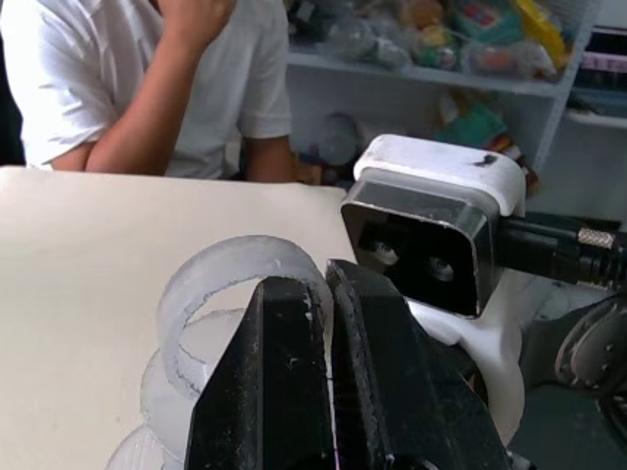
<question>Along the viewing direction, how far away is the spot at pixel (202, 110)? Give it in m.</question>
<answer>0.898 meters</answer>
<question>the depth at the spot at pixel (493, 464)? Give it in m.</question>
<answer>0.062 meters</answer>
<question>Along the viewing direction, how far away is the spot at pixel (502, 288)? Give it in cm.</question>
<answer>16.9 centimeters</answer>
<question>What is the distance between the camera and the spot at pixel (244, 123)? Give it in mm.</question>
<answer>985 millimeters</answer>
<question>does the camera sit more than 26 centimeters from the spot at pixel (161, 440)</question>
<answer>no</answer>
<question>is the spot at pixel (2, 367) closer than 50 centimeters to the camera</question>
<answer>yes</answer>
